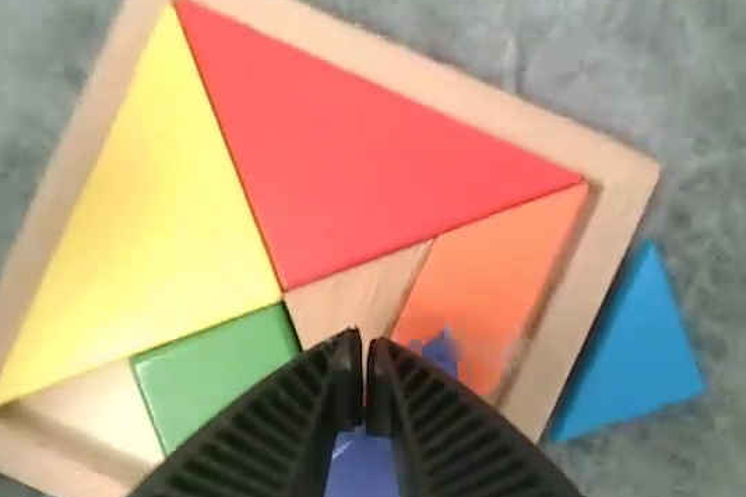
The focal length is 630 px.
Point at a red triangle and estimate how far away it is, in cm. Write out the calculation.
Pixel: (359, 152)
Edge pixels: (293, 286), (380, 89)
Apparent span = sqrt((380 - 293)^2 + (286 - 89)^2) = 215 px
Real span ≈ 4.7 cm
Distance from the camera = focal length * real span / apparent span = 630 * 4.7 / 215 = 13.8 cm
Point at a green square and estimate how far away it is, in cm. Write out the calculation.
Pixel: (220, 383)
Edge pixels: (145, 407), (298, 350)
Apparent span = sqrt((298 - 145)^2 + (407 - 350)^2) = 163 px
Real span ≈ 3.5 cm
Distance from the camera = focal length * real span / apparent span = 630 * 3.5 / 163 = 13.5 cm
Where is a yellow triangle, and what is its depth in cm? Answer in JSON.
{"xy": [150, 214], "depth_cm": 13.7}
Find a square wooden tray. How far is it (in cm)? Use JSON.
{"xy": [623, 214], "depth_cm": 13.6}
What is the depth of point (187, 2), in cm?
13.8
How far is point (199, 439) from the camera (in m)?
0.092
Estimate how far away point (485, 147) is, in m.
0.135
